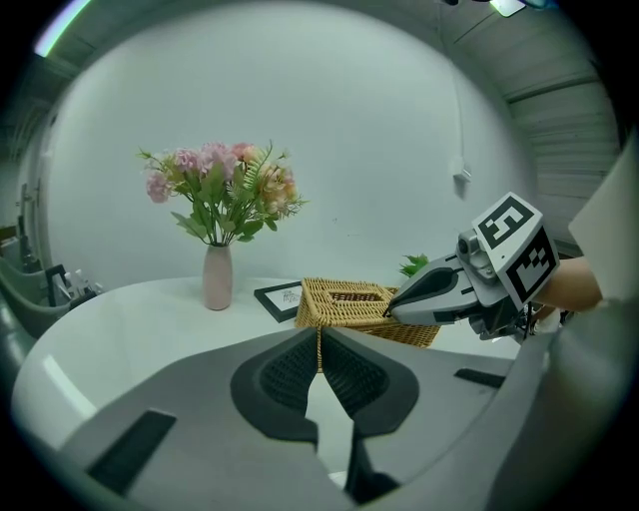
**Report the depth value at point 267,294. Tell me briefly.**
Point 267,294 appears at a camera distance of 354 millimeters.

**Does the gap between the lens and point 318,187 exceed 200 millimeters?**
Yes.

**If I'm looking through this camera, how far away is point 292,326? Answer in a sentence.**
From the viewpoint of this photo, point 292,326 is 286 millimeters away.

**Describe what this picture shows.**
A fisheye view of a white round table with a vase of flowers, a framed picture and a wicker basket, with one gripper in the foreground and another with black-and-white markers reaching in from the right.

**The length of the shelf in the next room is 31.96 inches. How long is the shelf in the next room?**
31.96 inches

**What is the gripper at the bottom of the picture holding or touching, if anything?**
It seems to be touching a wicker basket

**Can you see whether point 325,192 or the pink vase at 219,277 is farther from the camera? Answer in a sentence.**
Of point 325,192 and the pink vase at 219,277, the more remote from the camera is point 325,192.

